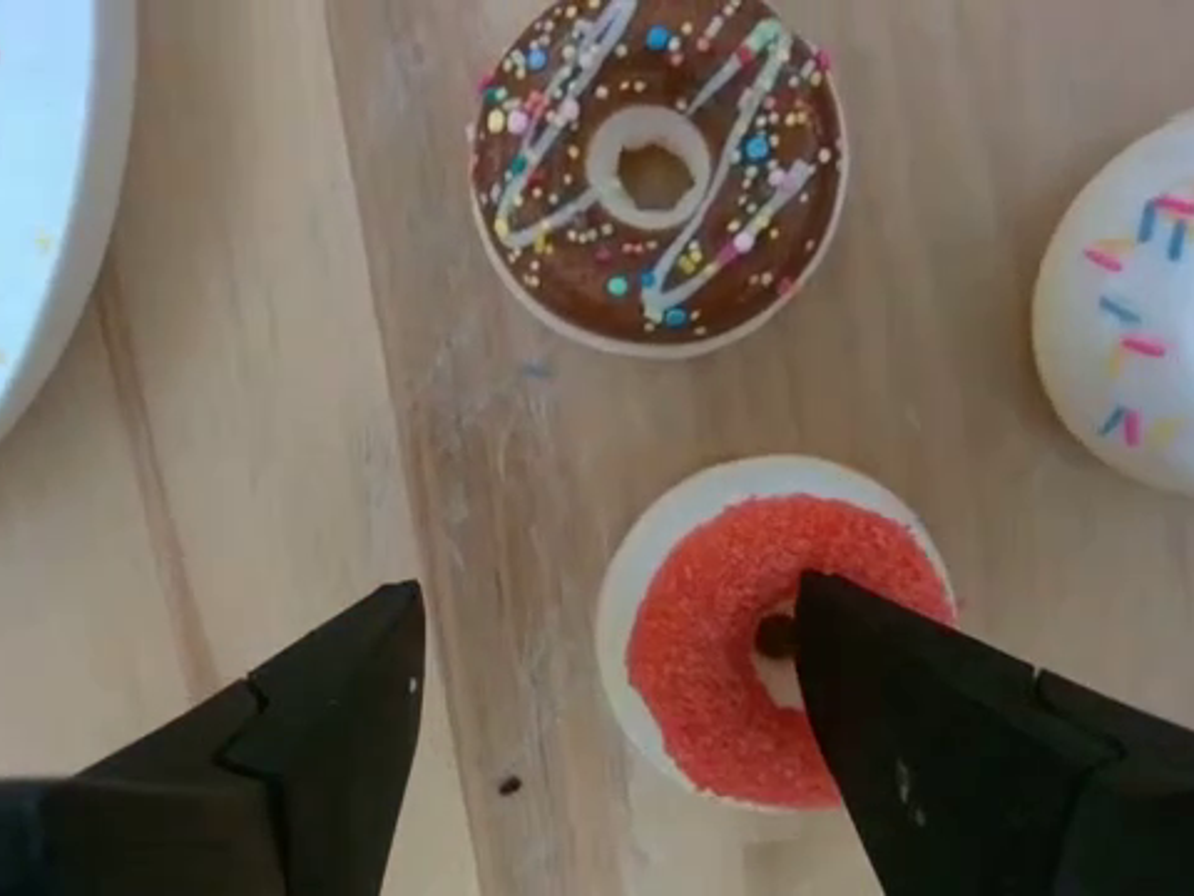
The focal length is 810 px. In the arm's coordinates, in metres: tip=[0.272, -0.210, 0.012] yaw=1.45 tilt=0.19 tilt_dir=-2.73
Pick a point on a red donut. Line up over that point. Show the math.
Red donut: at (740, 742)
Where the gripper would land: (603, 588)
Gap right in the image ≈ 0.018 m
Gap up in the image ≈ -0.017 m
Image right, in the arm's axes = (cos(yaw), sin(yaw)) = (cos(1.45), sin(1.45)) = (0.121, 0.993)
Image up, in the arm's axes = (-sin(yaw), cos(yaw)) = (-0.993, 0.121)
Move = gap right * image right + gap up * image up = 0.018 * (0.121, 0.993) + (-0.017) * (-0.993, 0.121) = (0.019, 0.016) m
New position = tip + move = (0.272, -0.210) + (0.019, 0.016) = (0.291, -0.194) m
Distance to move = sqrt(0.019^2 + 0.016^2) = 0.025 m
Already lined up (within 0.02 m)? 0.025 >= 0.02, so no
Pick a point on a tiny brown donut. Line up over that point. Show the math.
Tiny brown donut: at (685, 75)
Where the gripper would land: (603, 588)
Gap right in the image ≈ 0.009 m
Gap up in the image ≈ 0.067 m
Image right, in the arm's axes = (cos(yaw), sin(yaw)) = (cos(1.45), sin(1.45)) = (0.121, 0.993)
Image up, in the arm's axes = (-sin(yaw), cos(yaw)) = (-0.993, 0.121)
Move = gap right * image right + gap up * image up = 0.009 * (0.121, 0.993) + 0.067 * (-0.993, 0.121) = (-0.065, 0.017) m
New position = tip + move = (0.272, -0.210) + (-0.065, 0.017) = (0.207, -0.193) m
Distance to move = sqrt((-0.065)^2 + 0.017^2) = 0.067 m
Already lined up (within 0.02 m)? 0.067 >= 0.02, so no
